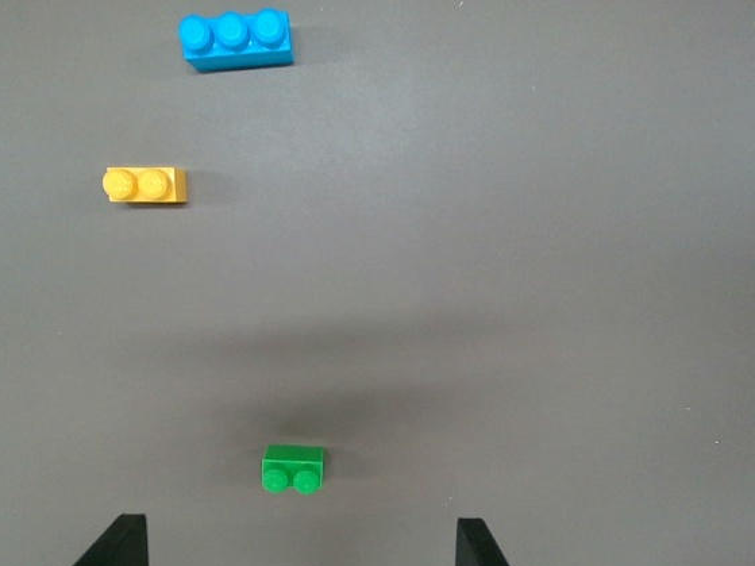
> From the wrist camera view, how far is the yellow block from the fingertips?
402 millimeters
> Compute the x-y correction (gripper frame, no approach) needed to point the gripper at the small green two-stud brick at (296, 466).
33 millimeters left; 110 millimeters down
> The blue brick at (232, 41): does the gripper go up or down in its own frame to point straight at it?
up
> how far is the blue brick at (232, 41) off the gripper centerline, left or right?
78 millimeters left
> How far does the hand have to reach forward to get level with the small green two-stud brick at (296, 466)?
364 millimeters
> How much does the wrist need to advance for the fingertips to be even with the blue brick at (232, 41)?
299 millimeters
